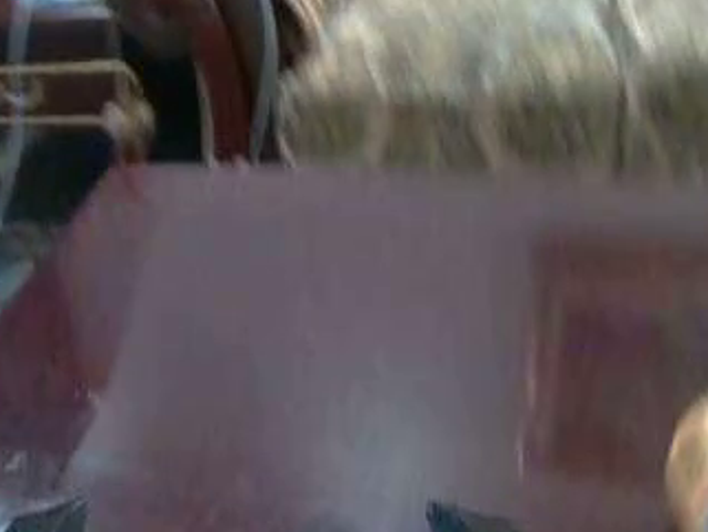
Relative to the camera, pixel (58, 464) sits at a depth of 20.5 inches.
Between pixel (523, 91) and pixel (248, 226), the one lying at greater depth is pixel (523, 91).
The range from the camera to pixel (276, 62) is 48.2 inches.
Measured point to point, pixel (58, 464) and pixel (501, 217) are 17.1 inches apart.
